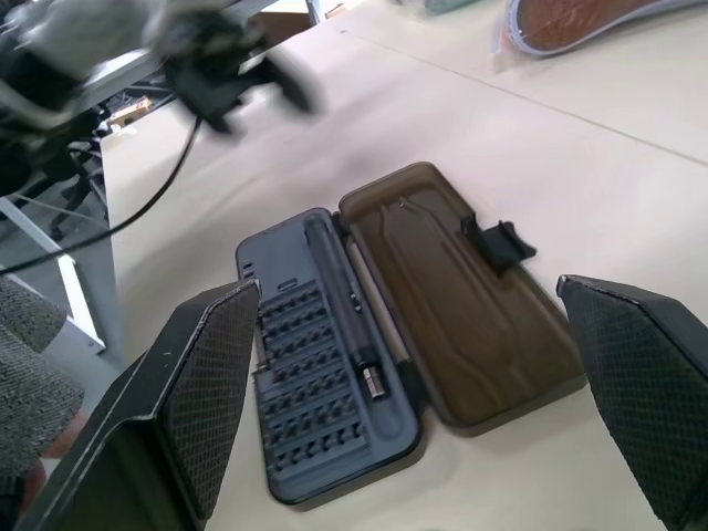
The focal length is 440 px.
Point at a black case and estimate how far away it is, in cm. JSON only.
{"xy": [488, 354], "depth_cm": 22.1}
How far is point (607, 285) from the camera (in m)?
0.09
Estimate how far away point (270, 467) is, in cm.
21.3
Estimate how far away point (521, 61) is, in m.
0.43
